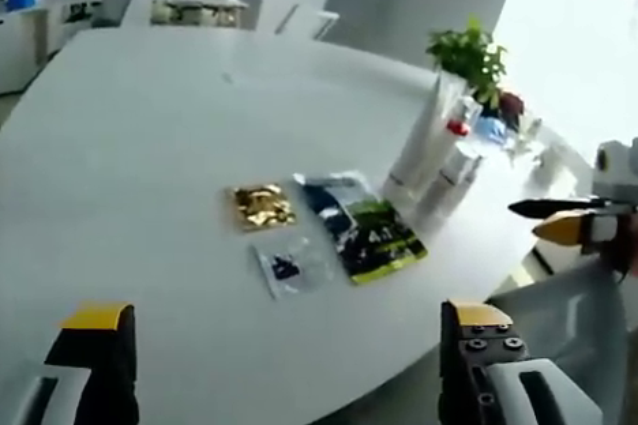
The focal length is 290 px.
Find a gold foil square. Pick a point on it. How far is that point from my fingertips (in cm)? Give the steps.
Where the fingertips would meet: at (273, 294), depth: about 12.4 cm
Gold foil square: at (265, 206), depth: about 31.4 cm
Ahead = object depth - fingertip depth = 31.4 - 12.4 = 19.0 cm
Right of the fingertips: about -1.2 cm
Down from the fingertips: about -2.6 cm
Straight-line distance = sqrt(ahead^2 + right^2 + down^2) = sqrt(19.0^2 + (-1.2)^2 + (-2.6)^2) = 19.2 cm
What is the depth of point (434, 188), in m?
0.313
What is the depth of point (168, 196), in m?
0.290
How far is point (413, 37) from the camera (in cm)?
233.3
